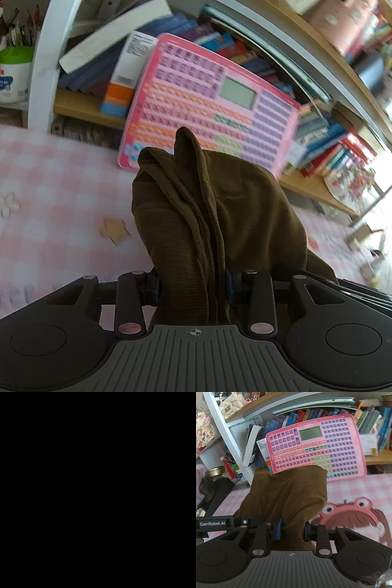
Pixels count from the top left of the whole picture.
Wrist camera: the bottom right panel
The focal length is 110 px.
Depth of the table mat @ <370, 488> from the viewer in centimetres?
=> approx. 27.4 cm
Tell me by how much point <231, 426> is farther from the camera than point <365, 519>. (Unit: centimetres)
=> approx. 14.8 cm
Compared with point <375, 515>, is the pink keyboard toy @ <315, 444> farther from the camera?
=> yes
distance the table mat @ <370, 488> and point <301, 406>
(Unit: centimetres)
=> approx. 32.3 cm
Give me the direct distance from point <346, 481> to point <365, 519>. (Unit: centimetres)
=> approx. 15.0 cm
